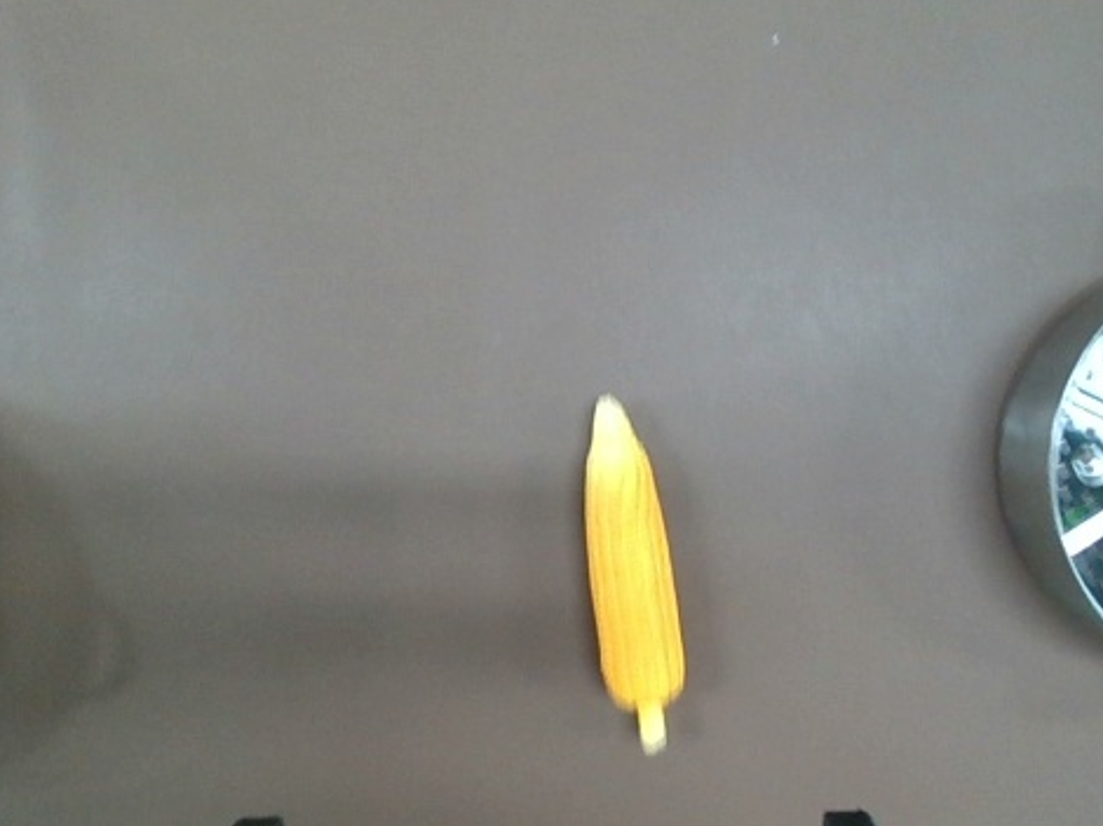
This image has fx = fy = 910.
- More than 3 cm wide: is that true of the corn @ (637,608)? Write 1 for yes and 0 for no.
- 1
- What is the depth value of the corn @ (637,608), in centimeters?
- 52.3 cm
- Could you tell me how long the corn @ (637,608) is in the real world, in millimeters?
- 216 mm
